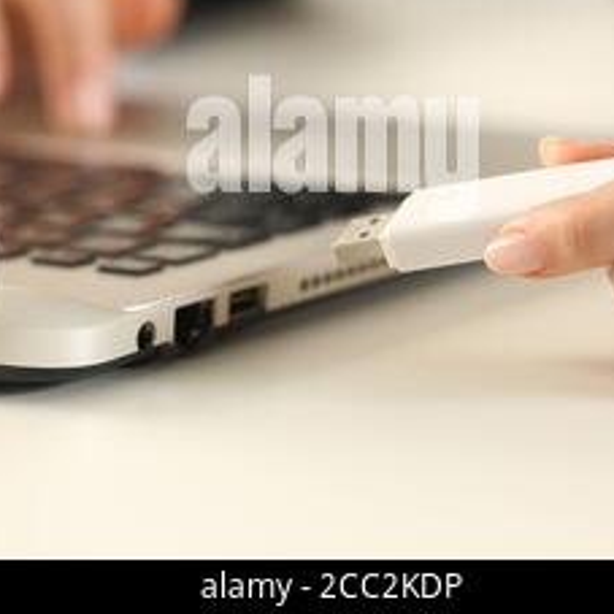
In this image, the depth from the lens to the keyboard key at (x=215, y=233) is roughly 63 centimetres.
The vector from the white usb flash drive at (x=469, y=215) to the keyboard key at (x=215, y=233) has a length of 8 centimetres.
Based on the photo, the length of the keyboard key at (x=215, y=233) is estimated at 2 centimetres.
